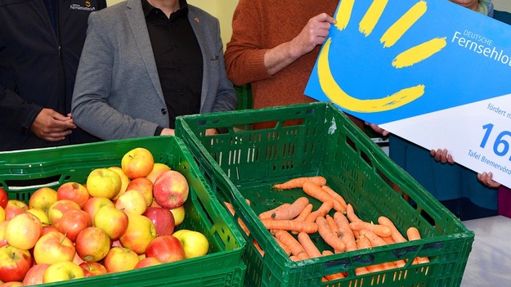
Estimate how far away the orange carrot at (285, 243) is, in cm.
156.4
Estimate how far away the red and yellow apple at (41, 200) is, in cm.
158.4
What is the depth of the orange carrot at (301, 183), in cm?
190.2
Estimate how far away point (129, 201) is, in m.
1.526
